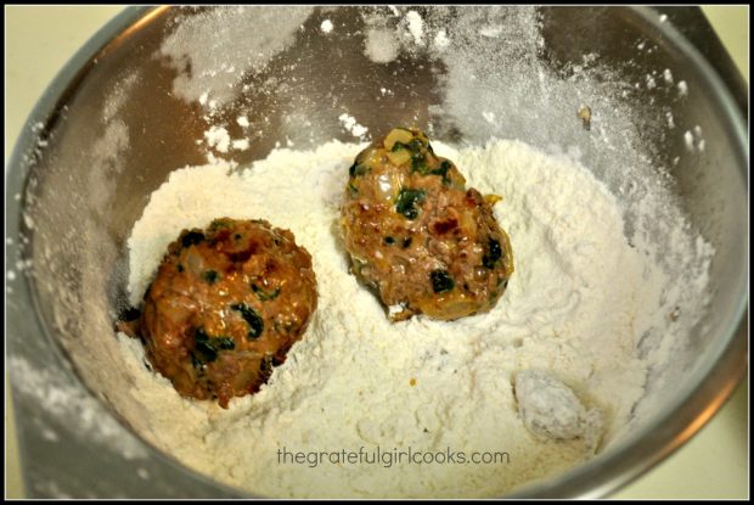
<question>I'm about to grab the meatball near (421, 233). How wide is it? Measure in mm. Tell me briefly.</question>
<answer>Just about 40 mm.</answer>
